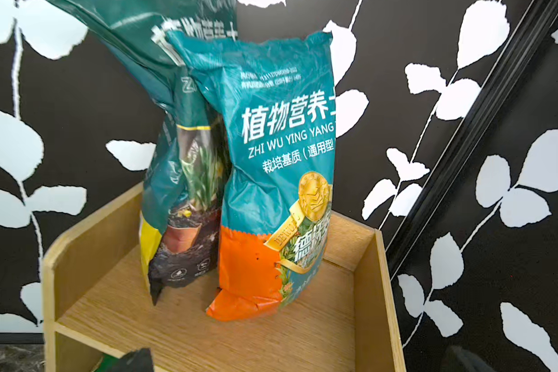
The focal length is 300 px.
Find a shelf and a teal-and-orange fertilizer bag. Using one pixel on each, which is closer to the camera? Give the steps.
Shelf: at (383, 310), depth ≈ 33.8 cm
Teal-and-orange fertilizer bag: at (272, 175), depth ≈ 29.4 cm
Depths: 29.4 < 33.8
Closer: teal-and-orange fertilizer bag
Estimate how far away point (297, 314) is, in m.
0.382
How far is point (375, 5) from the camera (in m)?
0.430
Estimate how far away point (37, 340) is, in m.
0.561
